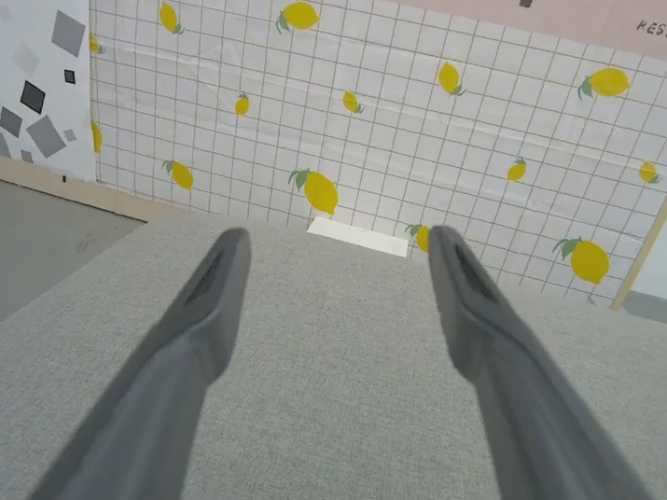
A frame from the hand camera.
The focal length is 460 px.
In the comparison between the spot at pixel (269, 463) and the spot at pixel (260, 40), the closer to the camera is the spot at pixel (269, 463).
The scene depth at the spot at pixel (251, 156) is 1036 mm.
Measured from the camera, the spot at pixel (562, 54) is 818 mm away.
Of the spot at pixel (592, 130) and the spot at pixel (181, 170), the more distant from the viewpoint is the spot at pixel (181, 170).
The spot at pixel (298, 33) has a depth from the camera of 890 mm.
